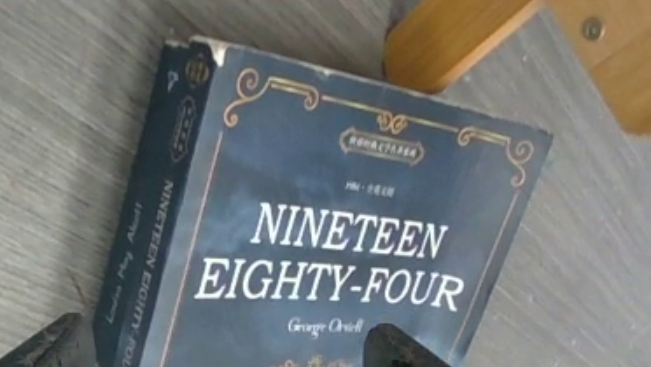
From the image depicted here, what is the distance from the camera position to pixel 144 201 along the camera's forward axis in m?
0.236

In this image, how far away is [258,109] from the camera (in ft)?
0.730

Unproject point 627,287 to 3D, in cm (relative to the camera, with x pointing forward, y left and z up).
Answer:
(55.4, -21.0, -7.4)

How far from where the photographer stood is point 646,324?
0.602 metres

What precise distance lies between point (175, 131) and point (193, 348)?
69mm

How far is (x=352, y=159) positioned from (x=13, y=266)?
0.375ft

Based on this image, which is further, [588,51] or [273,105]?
[588,51]

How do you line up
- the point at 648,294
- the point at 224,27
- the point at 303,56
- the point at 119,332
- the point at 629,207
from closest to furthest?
the point at 119,332
the point at 224,27
the point at 303,56
the point at 629,207
the point at 648,294

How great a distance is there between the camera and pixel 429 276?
0.296 metres

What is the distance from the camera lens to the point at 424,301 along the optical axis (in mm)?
298

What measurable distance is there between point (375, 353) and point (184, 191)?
4.05 inches

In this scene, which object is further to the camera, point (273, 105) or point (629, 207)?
point (629, 207)

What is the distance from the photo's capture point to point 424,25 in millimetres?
294

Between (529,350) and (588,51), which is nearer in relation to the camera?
(588,51)

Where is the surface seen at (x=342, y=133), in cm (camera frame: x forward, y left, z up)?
(24.7, -0.5, 1.6)

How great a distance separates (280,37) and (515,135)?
93 mm

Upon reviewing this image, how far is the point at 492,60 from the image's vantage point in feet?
1.185

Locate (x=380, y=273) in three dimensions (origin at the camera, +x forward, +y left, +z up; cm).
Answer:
(27.9, -1.9, -3.3)

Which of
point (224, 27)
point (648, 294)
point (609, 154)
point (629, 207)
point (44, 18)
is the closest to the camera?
point (44, 18)

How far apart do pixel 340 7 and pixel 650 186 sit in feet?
1.055

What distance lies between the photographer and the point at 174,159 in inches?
8.59

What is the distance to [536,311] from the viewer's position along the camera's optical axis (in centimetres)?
47.1

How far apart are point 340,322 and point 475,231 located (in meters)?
0.065
